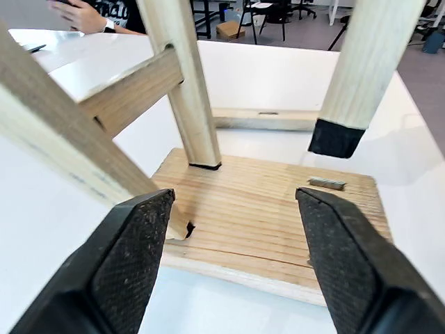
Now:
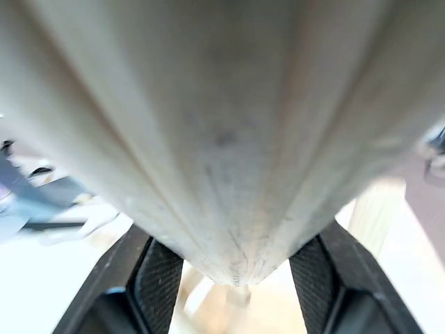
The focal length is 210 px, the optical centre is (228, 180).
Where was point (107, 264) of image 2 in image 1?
on the gripper
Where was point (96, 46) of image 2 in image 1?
out of view
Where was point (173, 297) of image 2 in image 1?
on the gripper
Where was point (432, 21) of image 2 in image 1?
out of view
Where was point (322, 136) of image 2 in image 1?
out of view
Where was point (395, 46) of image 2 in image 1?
out of view
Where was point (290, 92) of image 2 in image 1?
out of view
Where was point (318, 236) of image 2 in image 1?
on the gripper
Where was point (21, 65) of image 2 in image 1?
out of view
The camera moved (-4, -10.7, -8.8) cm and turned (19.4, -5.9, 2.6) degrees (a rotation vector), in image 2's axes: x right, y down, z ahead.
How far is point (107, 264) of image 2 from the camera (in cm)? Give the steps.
Same point in image 1: it moves with the camera, so can't triangulate
Depth by eye ~ 5.8 cm
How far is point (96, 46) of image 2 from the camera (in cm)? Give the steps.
Same point in image 1: out of view, so can't triangulate
Depth by eye ~ 2.9 cm
